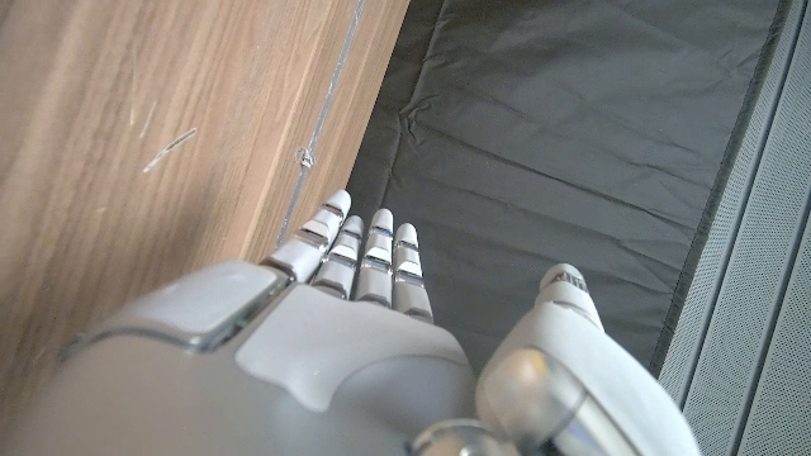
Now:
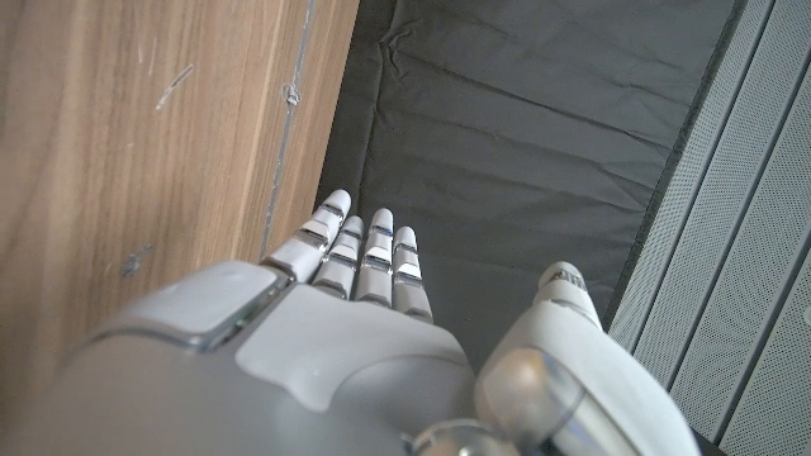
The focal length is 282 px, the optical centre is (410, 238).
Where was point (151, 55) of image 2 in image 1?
[146, 118]
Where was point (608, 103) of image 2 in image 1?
[625, 181]
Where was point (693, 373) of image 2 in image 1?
out of view
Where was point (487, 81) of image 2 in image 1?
[502, 153]
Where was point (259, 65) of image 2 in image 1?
[273, 130]
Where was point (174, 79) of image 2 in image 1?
[171, 142]
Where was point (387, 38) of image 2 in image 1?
[406, 110]
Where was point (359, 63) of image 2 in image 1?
[378, 131]
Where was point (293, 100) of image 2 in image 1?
[307, 163]
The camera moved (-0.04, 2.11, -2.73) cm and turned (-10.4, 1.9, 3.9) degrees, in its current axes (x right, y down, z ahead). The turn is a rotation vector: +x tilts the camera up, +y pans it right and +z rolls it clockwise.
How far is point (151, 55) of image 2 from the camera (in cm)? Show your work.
Match in image 1: (146, 118)
Lens distortion: small, but non-square pixels can throw off triangulation
Depth: about 15.0 cm
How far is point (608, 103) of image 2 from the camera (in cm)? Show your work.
Match in image 1: (625, 181)
Lens distortion: small, but non-square pixels can throw off triangulation
Depth: about 67.8 cm
